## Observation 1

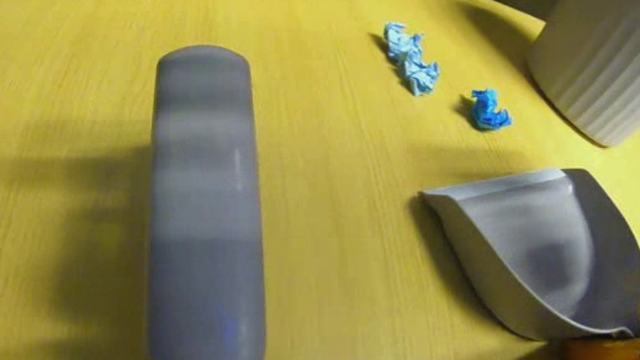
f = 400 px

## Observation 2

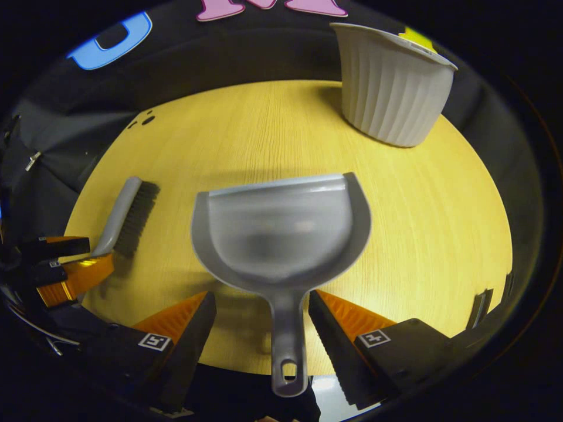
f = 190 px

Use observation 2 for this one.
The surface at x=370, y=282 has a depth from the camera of 19.5 centimeters.
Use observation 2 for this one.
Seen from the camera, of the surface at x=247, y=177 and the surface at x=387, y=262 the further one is the surface at x=247, y=177.
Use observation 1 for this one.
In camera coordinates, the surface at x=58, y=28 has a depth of 28.3 centimeters.
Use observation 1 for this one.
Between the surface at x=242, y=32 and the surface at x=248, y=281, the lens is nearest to the surface at x=248, y=281.
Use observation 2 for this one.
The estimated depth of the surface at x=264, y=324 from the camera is 17.9 centimeters.
